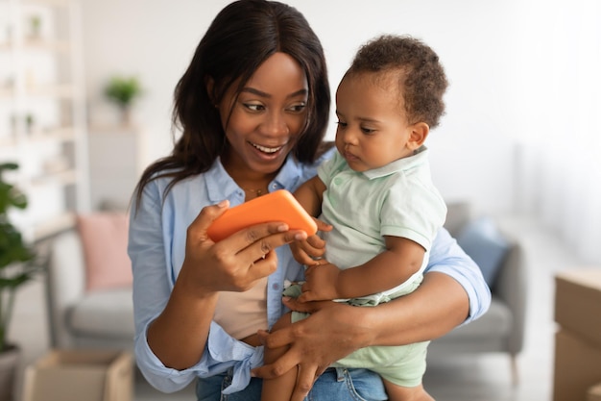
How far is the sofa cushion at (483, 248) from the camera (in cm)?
397.3
